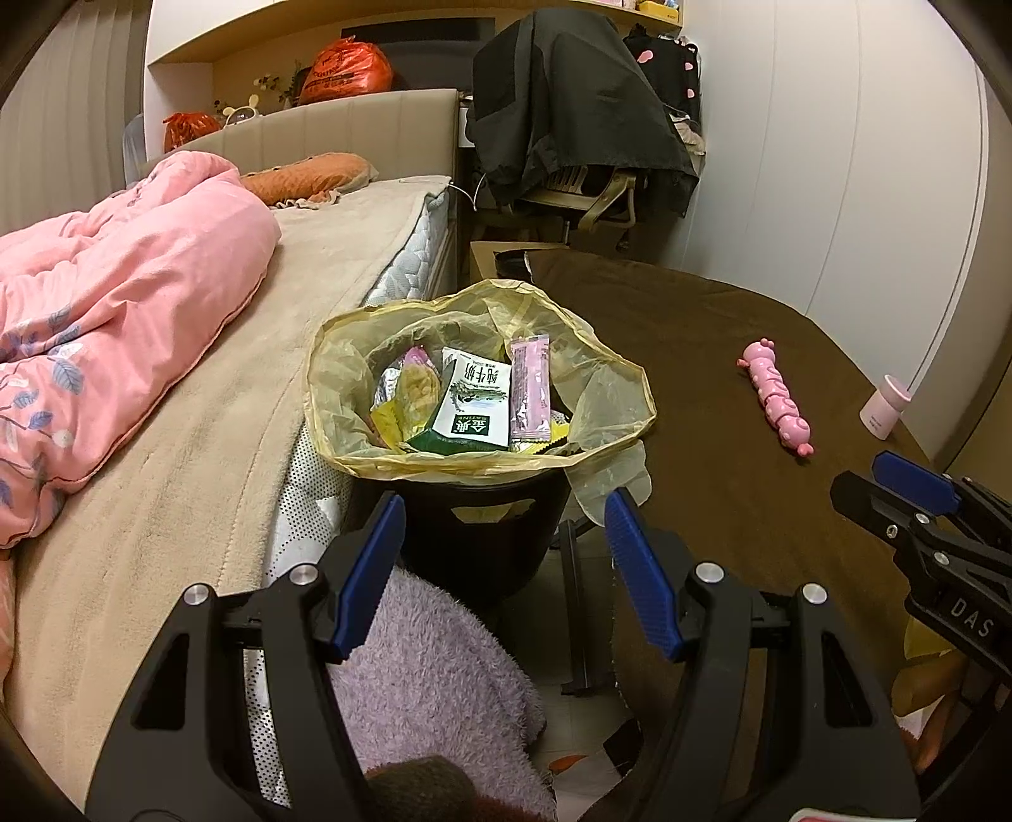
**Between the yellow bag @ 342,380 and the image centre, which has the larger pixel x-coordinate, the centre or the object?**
The centre

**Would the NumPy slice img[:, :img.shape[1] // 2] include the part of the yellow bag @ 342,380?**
Yes

